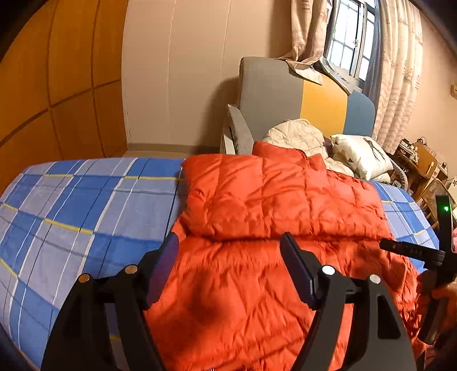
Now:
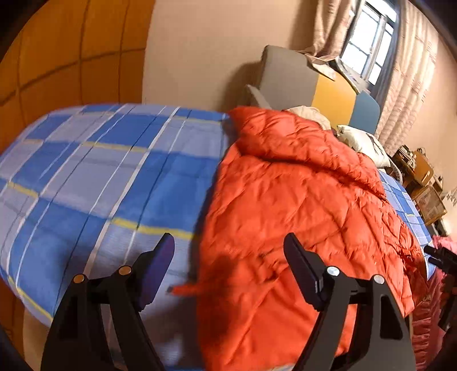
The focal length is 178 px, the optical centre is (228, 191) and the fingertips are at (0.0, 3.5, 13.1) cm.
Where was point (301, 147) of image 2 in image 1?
[263, 219]
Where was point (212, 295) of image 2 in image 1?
out of view
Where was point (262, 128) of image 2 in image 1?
[214, 191]
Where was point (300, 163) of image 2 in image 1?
[264, 239]
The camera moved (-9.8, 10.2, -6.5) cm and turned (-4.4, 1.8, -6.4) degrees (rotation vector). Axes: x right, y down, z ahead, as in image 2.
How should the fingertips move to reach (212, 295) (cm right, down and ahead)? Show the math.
Match in image 1: out of view, so can't triangulate
Depth by eye ≈ 13.9 cm
Right of the camera ≈ -1.4 cm
Down from the camera ≈ 9.4 cm
Offset = (right, down, depth) - fingertips = (-1.4, 9.4, 13.9) - (0.0, 3.5, 13.1) = (-1.4, 5.9, 0.8) cm
Would closing now pinch that exact spot? no
